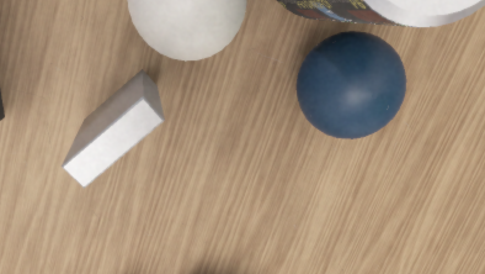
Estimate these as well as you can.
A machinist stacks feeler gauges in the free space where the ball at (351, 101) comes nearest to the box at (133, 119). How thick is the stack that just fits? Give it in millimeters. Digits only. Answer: 73
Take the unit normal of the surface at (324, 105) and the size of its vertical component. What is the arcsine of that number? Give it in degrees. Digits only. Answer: 39
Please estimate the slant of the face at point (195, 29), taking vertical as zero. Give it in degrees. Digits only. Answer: 64
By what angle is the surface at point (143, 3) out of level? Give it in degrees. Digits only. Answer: 50
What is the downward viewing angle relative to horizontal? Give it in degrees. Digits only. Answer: 70
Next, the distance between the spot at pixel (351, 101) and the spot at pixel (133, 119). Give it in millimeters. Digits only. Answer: 108
